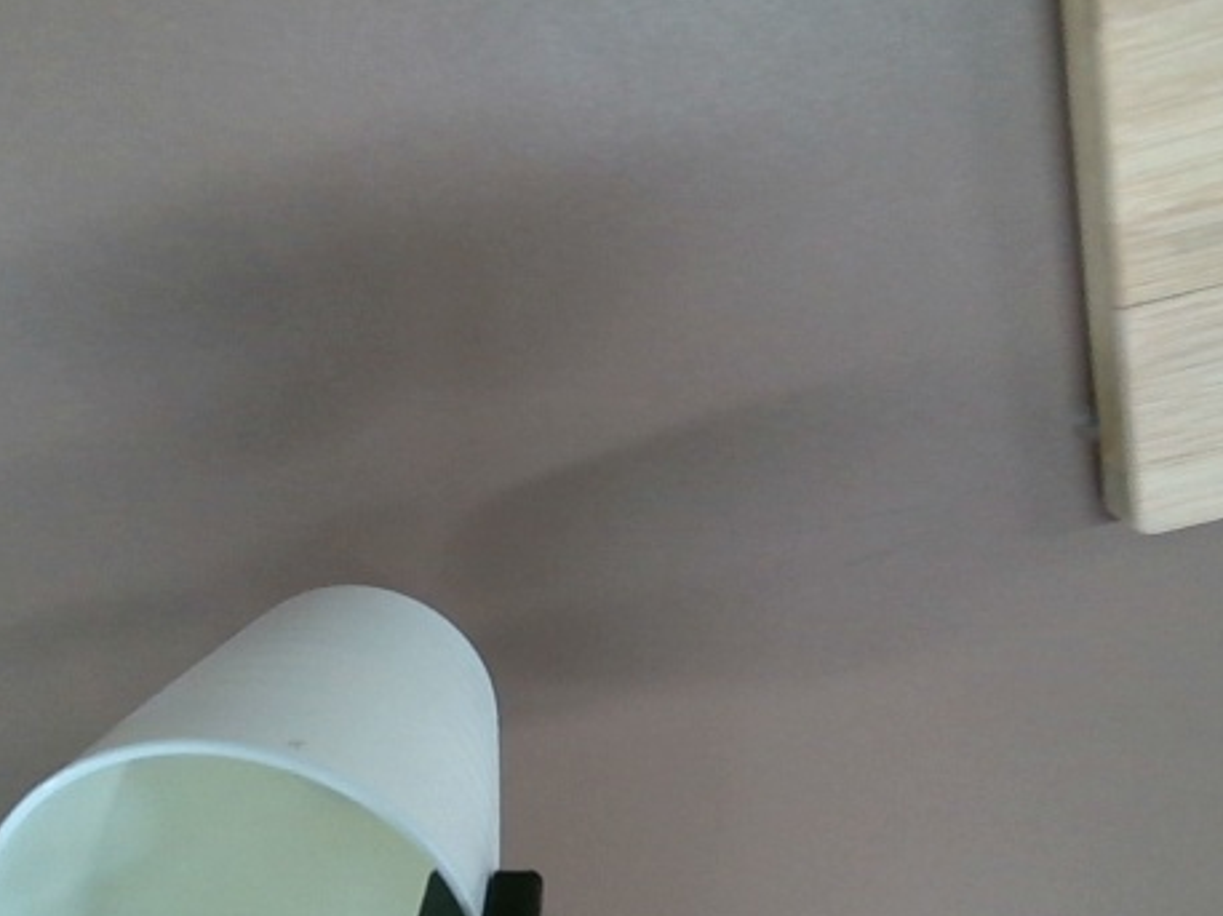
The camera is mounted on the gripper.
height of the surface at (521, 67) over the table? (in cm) 0.0 centimeters
